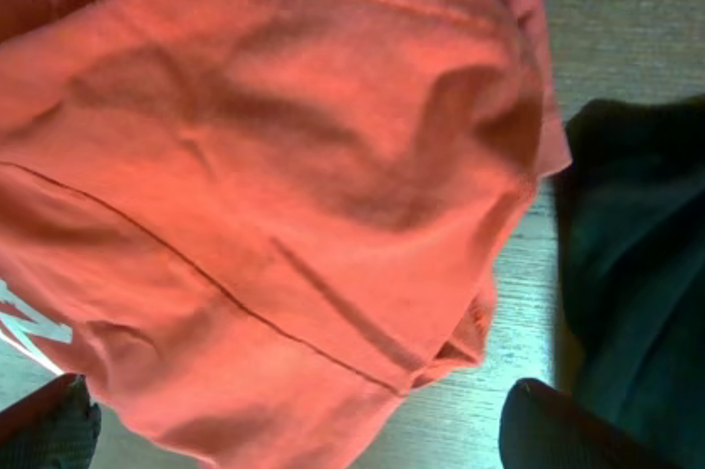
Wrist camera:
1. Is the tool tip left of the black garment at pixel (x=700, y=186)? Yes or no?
Yes.
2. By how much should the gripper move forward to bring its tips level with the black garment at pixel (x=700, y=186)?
In the gripper's forward direction, the gap from the tips to the black garment at pixel (x=700, y=186) measures 9.6 centimeters.
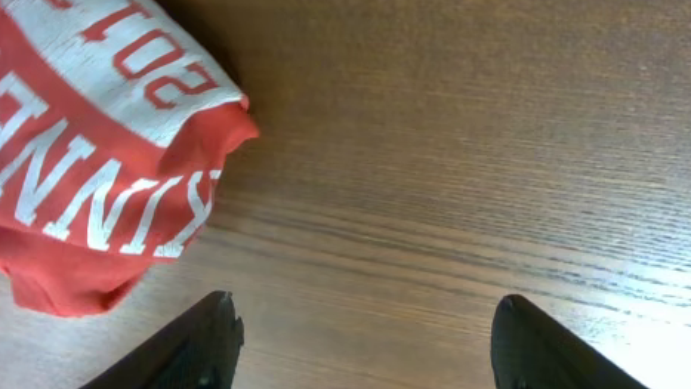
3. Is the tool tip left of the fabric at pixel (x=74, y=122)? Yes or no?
No.
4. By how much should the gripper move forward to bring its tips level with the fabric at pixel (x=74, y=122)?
In the gripper's forward direction, the gap from the tips to the fabric at pixel (x=74, y=122) measures 9.5 centimeters.
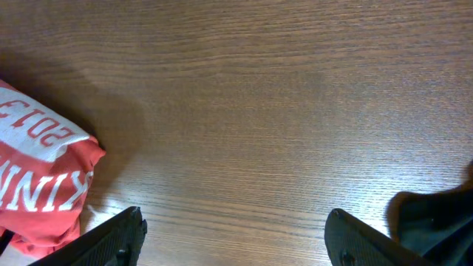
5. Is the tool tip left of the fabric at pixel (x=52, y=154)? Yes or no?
No.
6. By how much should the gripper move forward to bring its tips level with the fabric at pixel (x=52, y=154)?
In the gripper's forward direction, the gap from the tips to the fabric at pixel (x=52, y=154) measures 12.9 centimeters.
